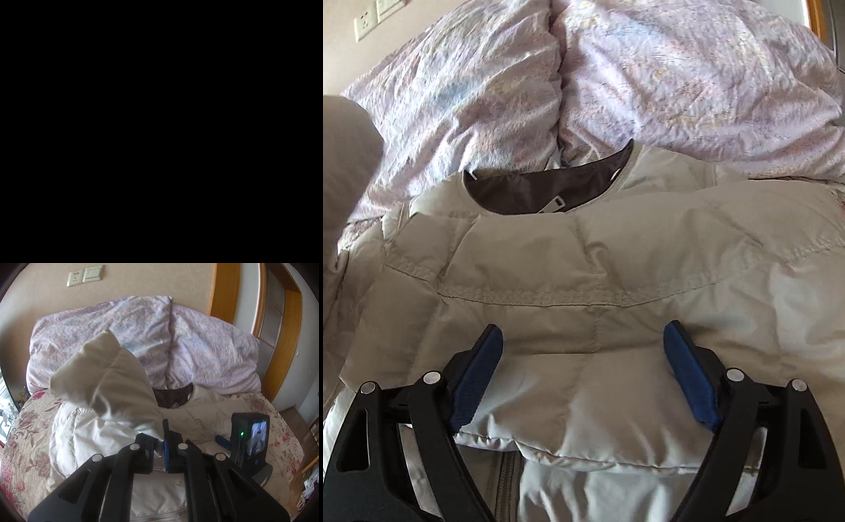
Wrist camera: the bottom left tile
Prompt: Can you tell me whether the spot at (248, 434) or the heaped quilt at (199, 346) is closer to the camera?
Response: the spot at (248, 434)

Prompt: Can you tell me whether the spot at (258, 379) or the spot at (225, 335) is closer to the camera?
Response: the spot at (225, 335)

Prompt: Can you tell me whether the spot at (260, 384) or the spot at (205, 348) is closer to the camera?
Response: the spot at (205, 348)

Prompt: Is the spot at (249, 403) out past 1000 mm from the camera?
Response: no

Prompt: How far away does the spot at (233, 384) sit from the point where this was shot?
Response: ~471 mm

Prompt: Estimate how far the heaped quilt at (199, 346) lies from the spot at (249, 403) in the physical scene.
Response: ~342 mm

